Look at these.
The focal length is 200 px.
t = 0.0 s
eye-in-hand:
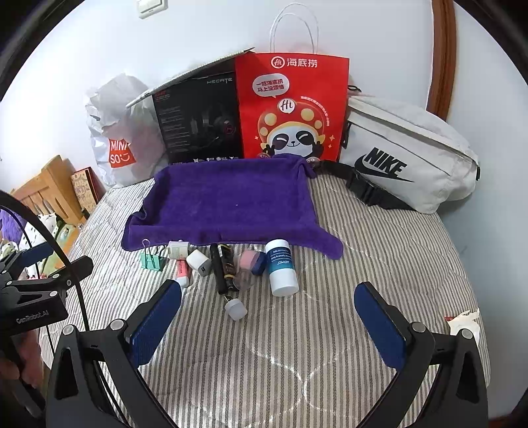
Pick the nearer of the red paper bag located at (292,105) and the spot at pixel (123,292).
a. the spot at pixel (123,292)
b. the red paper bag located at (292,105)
a
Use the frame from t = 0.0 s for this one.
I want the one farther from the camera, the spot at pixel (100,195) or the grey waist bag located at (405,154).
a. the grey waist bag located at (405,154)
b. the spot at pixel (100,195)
b
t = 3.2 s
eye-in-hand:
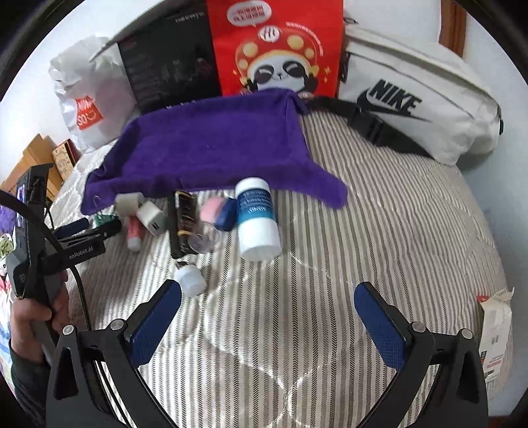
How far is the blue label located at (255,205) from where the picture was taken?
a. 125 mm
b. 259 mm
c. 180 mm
c
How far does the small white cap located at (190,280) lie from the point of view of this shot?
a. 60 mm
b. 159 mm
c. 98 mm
b
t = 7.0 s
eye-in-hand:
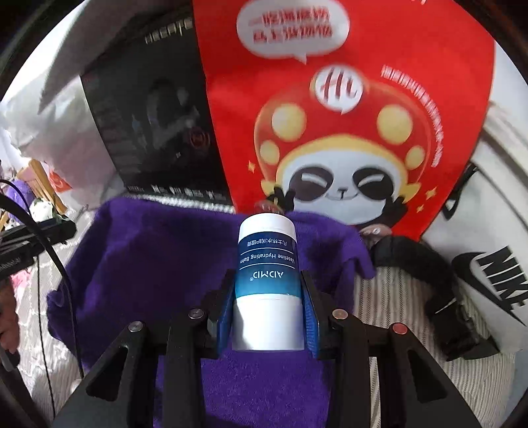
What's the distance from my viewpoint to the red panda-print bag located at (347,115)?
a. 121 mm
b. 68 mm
a
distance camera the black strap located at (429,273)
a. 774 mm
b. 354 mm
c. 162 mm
c
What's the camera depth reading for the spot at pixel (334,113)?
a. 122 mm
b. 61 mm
a
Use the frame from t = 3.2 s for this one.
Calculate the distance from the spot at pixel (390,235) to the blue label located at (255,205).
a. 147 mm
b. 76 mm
a
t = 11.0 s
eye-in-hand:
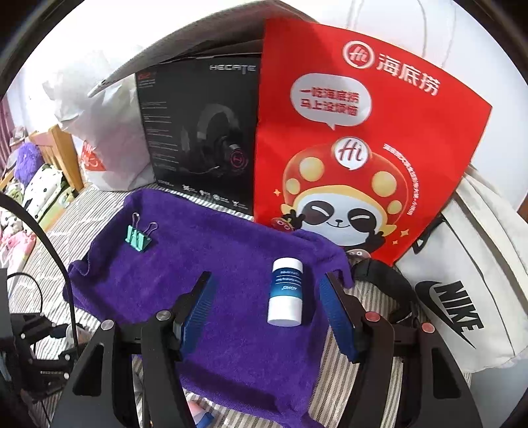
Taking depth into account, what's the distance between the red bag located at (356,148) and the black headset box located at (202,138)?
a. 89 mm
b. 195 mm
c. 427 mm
b
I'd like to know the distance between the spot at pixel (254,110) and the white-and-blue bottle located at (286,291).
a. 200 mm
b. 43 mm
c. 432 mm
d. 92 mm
a
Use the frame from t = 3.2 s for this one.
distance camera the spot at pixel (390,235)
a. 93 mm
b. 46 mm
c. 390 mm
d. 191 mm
d
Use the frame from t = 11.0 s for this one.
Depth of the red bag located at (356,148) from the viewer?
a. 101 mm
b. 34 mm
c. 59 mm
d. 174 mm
d
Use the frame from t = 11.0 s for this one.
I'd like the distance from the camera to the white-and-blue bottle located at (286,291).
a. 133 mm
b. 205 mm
b
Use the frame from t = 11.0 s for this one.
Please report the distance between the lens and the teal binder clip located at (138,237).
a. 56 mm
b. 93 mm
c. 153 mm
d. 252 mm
d
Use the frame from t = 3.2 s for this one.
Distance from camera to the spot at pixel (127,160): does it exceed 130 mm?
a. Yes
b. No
a
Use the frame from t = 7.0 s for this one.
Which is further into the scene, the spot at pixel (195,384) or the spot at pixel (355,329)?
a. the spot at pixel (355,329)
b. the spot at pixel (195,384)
a
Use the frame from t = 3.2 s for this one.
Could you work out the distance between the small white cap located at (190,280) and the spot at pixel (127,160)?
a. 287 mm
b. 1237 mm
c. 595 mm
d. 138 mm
a
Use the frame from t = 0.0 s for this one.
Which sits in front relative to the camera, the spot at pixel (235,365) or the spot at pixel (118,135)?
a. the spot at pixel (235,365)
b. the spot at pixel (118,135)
a
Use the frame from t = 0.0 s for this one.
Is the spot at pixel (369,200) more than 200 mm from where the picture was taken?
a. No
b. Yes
b
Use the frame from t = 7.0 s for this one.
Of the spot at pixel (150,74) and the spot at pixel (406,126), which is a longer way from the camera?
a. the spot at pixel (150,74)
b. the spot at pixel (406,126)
a
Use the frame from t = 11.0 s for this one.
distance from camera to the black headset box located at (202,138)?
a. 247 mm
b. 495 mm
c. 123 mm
a
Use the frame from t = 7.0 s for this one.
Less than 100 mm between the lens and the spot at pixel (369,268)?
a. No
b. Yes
a
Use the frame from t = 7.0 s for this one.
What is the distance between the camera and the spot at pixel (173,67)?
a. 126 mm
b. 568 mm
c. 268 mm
a
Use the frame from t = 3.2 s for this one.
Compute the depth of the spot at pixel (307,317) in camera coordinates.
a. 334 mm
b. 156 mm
b
